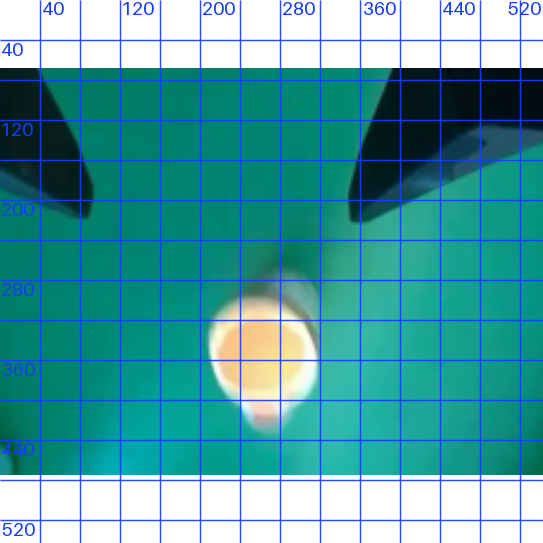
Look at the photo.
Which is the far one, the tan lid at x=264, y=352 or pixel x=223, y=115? The farther one is pixel x=223, y=115.
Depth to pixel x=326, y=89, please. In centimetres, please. Roughly 27.4 cm.
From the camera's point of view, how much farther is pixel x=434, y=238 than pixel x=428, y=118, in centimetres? Pixel x=434, y=238 is 20.7 cm farther back.
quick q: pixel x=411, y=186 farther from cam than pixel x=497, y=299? no
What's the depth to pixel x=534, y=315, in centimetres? It's roughly 27.8 cm from the lens.
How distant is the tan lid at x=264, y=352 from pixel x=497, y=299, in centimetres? ~19.0 cm
